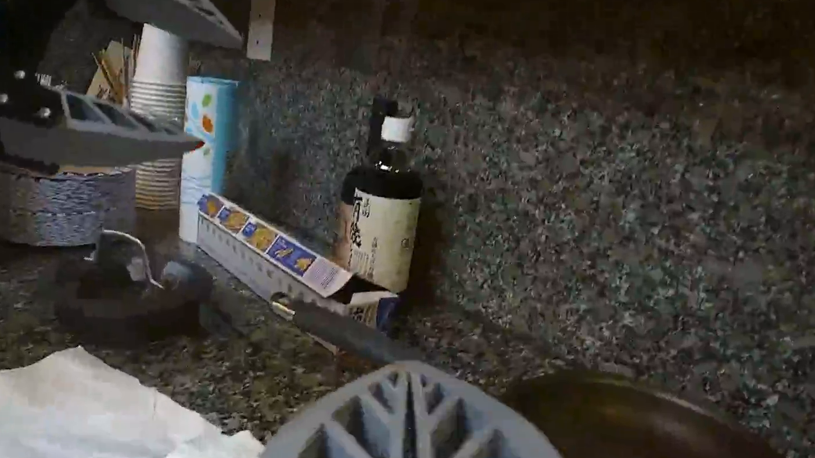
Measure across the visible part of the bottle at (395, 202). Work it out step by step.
Actual size ≈ 6.7 cm
Opposite edges: (353, 197), (419, 206)
Apparent size = √((419 − 353)² + (206 − 197)²) = 67 px
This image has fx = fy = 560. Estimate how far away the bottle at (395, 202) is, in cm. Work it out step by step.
Distance = focal length × actual size / apparent size = 560 × 6.7 / 67 = 56.0 cm
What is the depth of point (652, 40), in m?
0.469
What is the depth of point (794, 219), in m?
0.403
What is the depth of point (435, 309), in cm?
63.2
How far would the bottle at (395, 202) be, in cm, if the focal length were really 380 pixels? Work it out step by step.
Distance = focal length × actual size / apparent size = 380 × 6.7 / 67 = 38.0 cm
